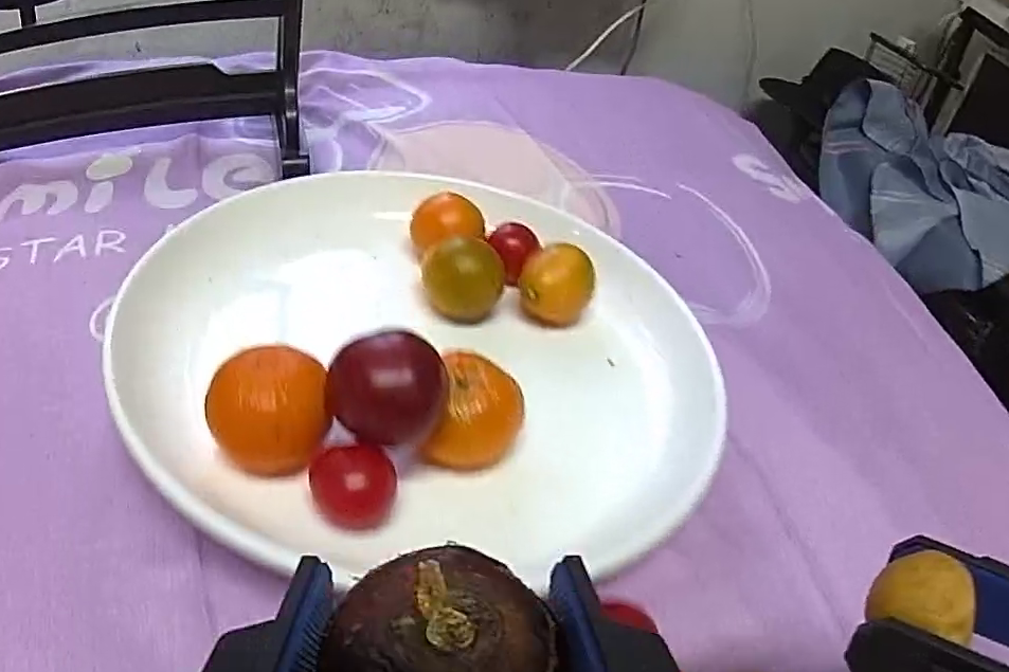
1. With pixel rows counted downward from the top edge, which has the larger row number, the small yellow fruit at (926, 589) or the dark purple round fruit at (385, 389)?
The small yellow fruit.
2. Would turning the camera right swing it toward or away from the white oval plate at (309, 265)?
Away from.
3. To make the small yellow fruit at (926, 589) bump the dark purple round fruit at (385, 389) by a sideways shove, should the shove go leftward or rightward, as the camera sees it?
Leftward.
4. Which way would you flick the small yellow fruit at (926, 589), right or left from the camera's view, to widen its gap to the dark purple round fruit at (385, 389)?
Right.
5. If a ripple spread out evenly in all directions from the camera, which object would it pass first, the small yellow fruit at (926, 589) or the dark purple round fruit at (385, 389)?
The small yellow fruit.
